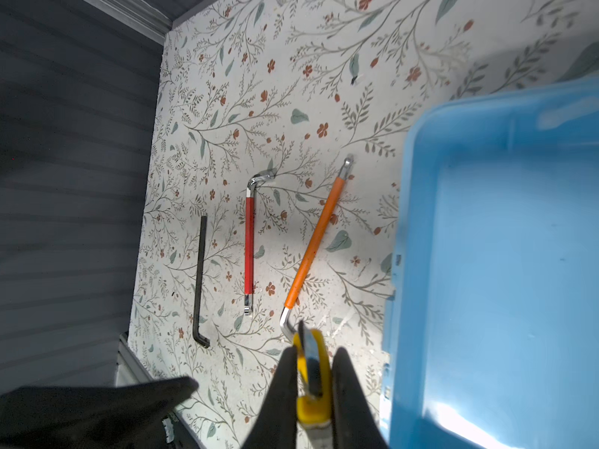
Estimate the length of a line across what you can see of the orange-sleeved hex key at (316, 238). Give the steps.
Physical size ≈ 19.9 cm
Endpoints: (284, 334), (340, 168)
Size in pixels = √((340 − 284)² + (334 − 168)²) = 175 px
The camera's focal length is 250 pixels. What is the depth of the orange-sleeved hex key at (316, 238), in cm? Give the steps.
Distance = focal length × physical size ÷ size in pixels = 250 × 19.9 ÷ 175 = 28.4 cm
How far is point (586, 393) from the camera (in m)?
0.158
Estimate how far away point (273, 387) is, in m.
0.073
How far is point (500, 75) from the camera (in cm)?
19.7
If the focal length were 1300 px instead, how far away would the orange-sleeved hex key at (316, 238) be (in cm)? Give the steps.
Distance = focal length × physical size ÷ size in pixels = 1300 × 19.9 ÷ 175 = 147.8 cm
